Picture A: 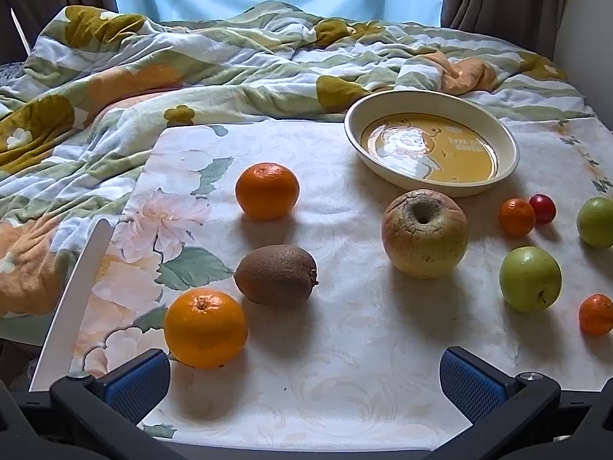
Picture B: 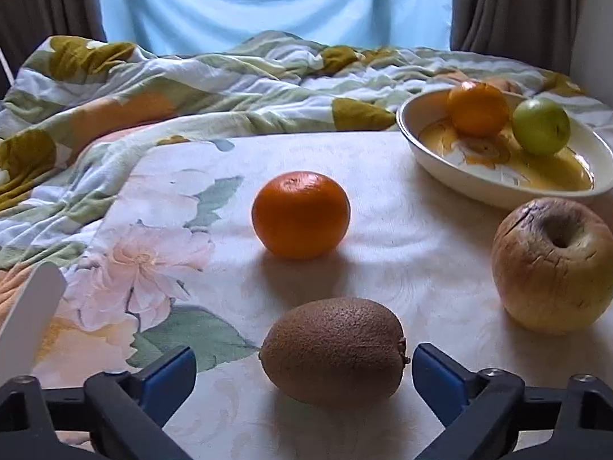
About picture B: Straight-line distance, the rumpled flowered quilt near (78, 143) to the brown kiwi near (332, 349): 0.836 m.
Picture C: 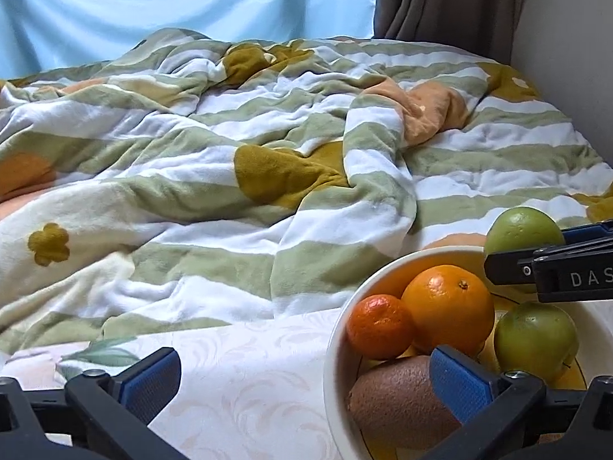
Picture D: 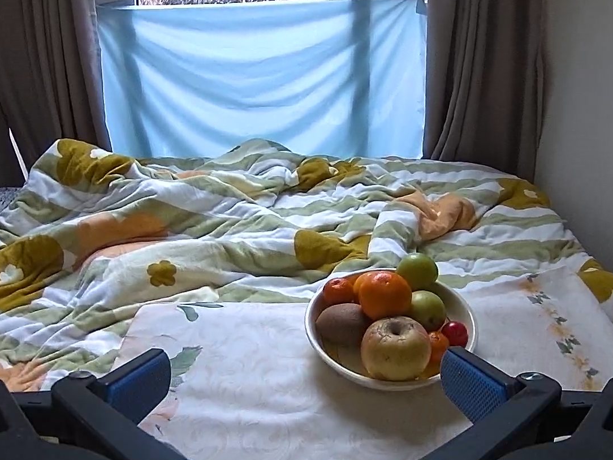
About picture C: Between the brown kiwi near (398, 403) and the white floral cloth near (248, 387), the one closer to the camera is the brown kiwi.
